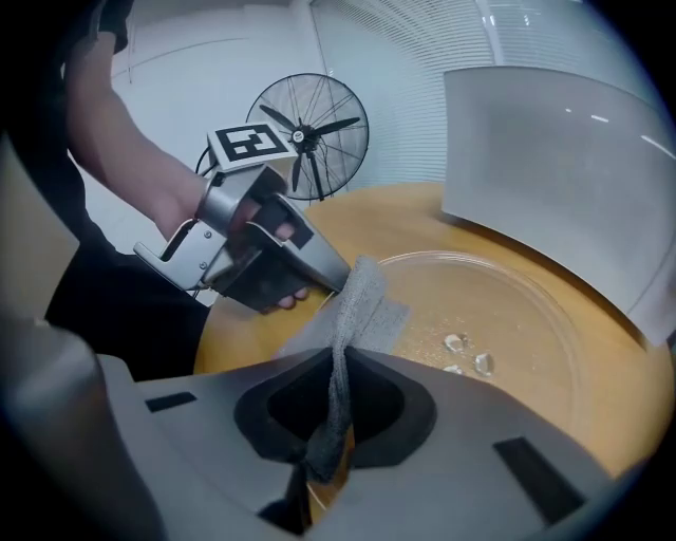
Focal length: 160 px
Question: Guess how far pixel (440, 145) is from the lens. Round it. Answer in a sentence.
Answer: The picture puts pixel (440, 145) at a depth of 23 inches.

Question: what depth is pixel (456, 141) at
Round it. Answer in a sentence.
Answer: Relative to the camera, pixel (456, 141) sits at a depth of 7 inches.

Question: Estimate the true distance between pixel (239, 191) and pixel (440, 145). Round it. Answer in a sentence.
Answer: The distance from pixel (239, 191) to pixel (440, 145) is 38 inches.

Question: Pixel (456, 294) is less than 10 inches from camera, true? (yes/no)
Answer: yes

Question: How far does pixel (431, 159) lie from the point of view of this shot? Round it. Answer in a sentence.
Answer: The z-distance from the camera to pixel (431, 159) is 26 inches.

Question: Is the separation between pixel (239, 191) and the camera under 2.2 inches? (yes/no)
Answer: no

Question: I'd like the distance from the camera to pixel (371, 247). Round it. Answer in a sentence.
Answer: Looking through the camera, pixel (371, 247) is about 9 inches away.

